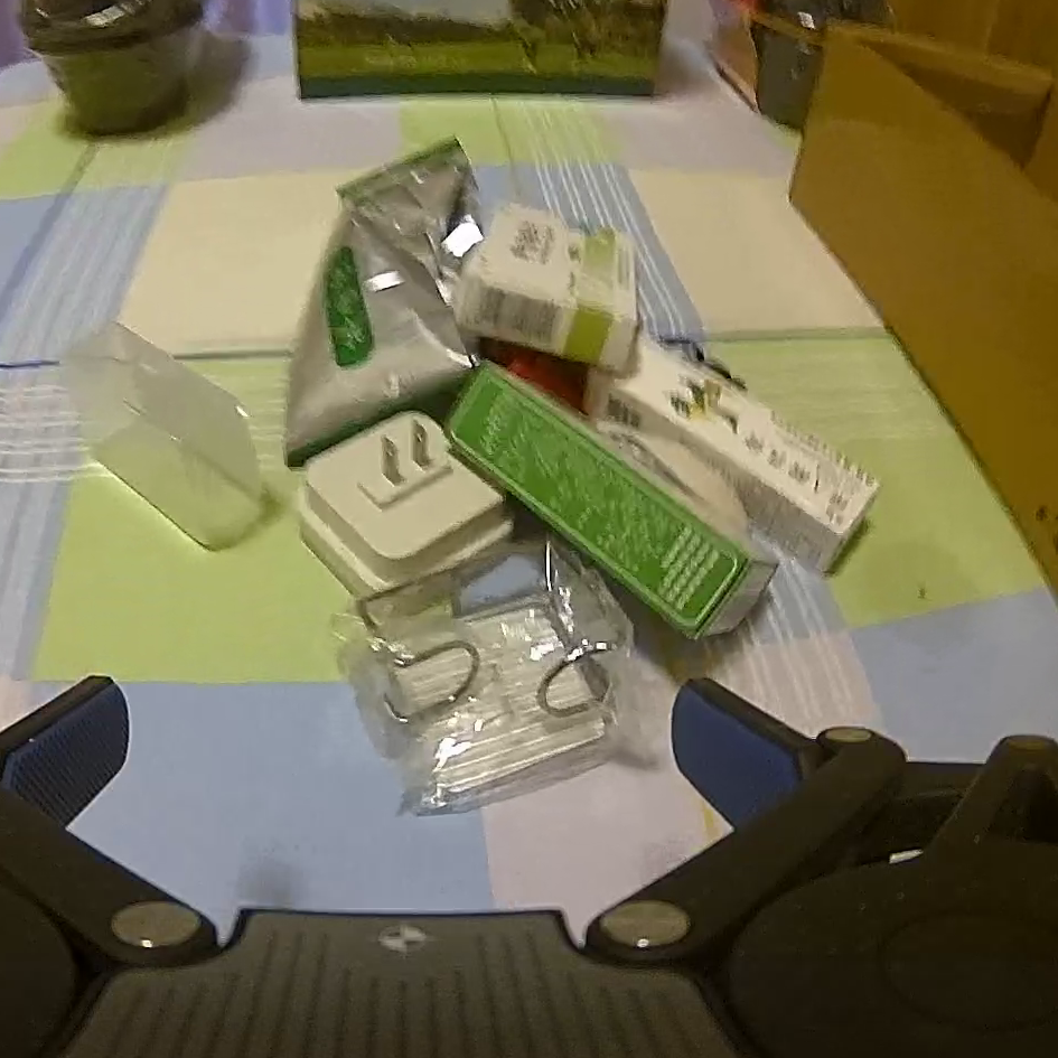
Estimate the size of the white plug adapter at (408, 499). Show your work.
Actual size ≈ 6.2 cm
Edge pixels: (311, 549), (467, 469)
Size in pixels = √((467 − 311)² + (549 − 469)²) = 175 px
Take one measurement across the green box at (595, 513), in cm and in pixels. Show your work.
Actual size ≈ 3.1 cm
Edge pixels: (574, 544), (631, 466)
Size in pixels = √((631 − 574)² + (544 − 466)²) = 97 px
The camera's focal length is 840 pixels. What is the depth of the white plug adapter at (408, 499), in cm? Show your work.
Distance from the camera = focal length × actual size ÷ size in pixels = 840 × 6.2 ÷ 175 = 29.8 cm
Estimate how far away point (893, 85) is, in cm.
35.3
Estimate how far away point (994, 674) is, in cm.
26.4
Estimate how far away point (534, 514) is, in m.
0.297
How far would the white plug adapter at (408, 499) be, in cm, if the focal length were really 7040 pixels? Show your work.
Distance from the camera = focal length × actual size ÷ size in pixels = 7040 × 6.2 ÷ 175 = 249.4 cm
